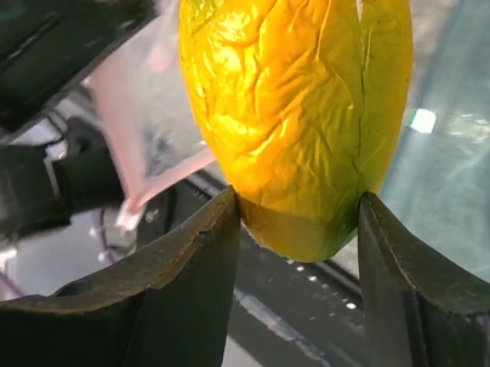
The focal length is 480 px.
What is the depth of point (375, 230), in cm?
10.6
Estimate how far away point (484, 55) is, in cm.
27.4
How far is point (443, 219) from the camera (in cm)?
30.7
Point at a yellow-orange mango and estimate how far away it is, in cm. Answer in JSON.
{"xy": [294, 36], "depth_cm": 10.6}
